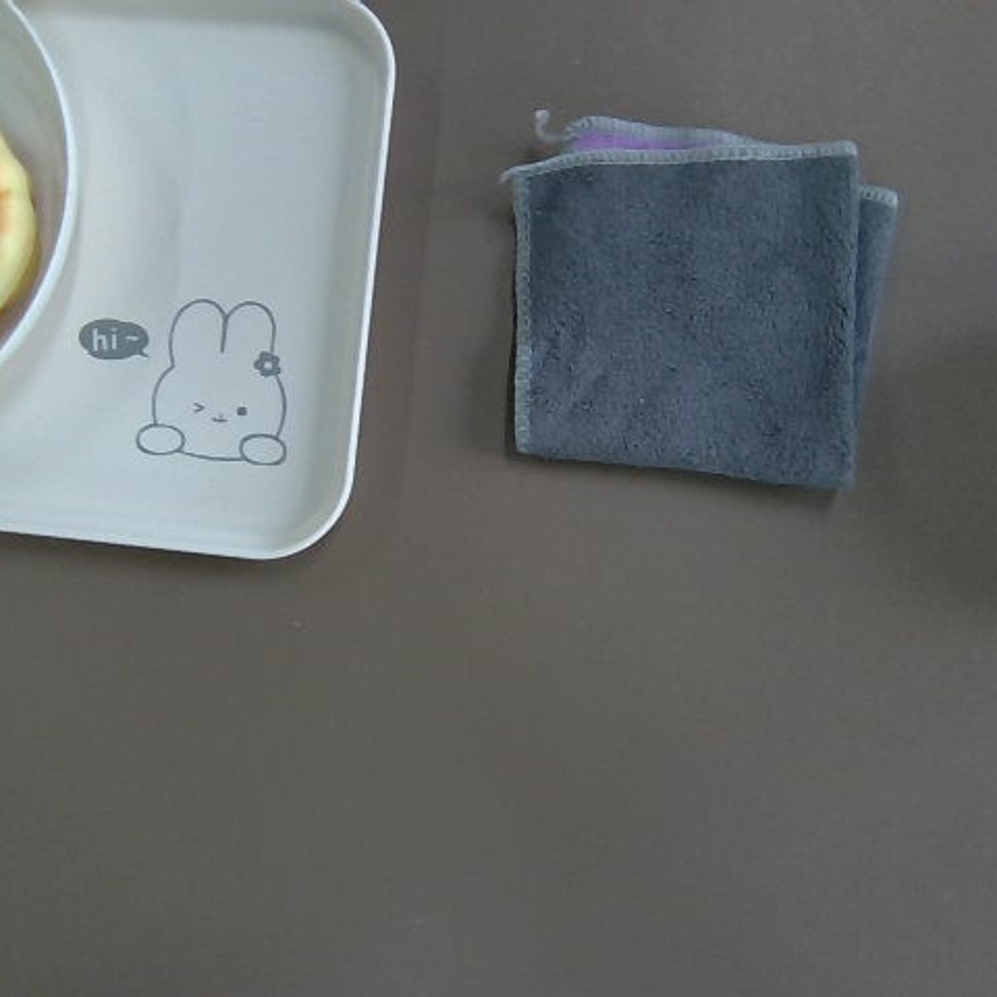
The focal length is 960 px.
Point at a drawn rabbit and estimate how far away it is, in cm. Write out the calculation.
Pixel: (223, 385)
Edges: (211, 460), (218, 304)
Size in pixels = √((218 - 211)² + (460 - 304)²) = 156 px
True size ≈ 6.1 cm
Distance from the camera = focal length × true size / size in pixels = 960 × 6.1 / 156 = 37.5 cm
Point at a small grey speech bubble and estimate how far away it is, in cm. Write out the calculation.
Pixel: (117, 335)
Edges: (79, 340), (148, 340)
Size in pixels = 148 - 79 = 69 px
True size ≈ 2.8 cm
Distance from the camera = focal length × true size / size in pixels = 960 × 2.8 / 69 = 39.0 cm
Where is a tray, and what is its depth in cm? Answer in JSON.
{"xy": [246, 144], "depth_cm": 37.7}
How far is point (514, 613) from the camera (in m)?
0.357
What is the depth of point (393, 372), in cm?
36.7
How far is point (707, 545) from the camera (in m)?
0.353
